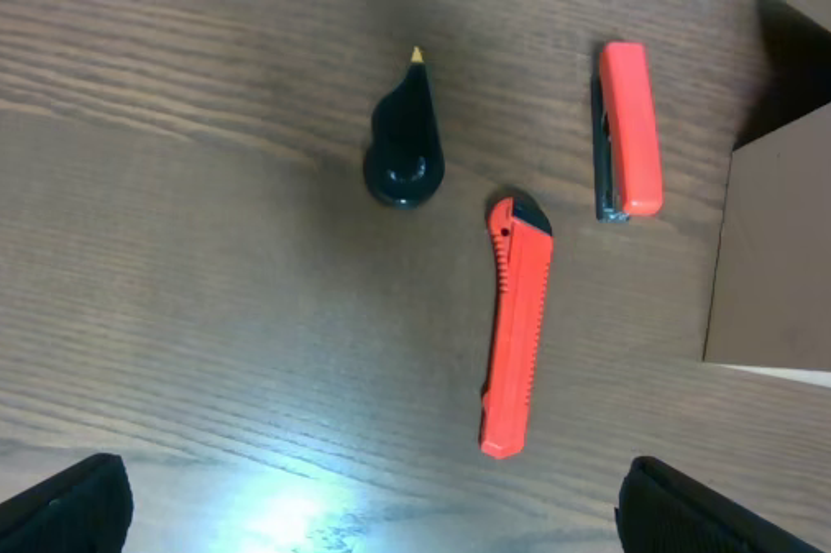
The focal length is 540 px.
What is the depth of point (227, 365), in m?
0.310
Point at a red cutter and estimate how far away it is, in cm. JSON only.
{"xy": [518, 222], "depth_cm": 30.6}
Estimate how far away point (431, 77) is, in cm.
32.8
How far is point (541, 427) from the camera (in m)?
0.313
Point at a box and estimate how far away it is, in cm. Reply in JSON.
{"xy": [795, 327], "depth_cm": 26.0}
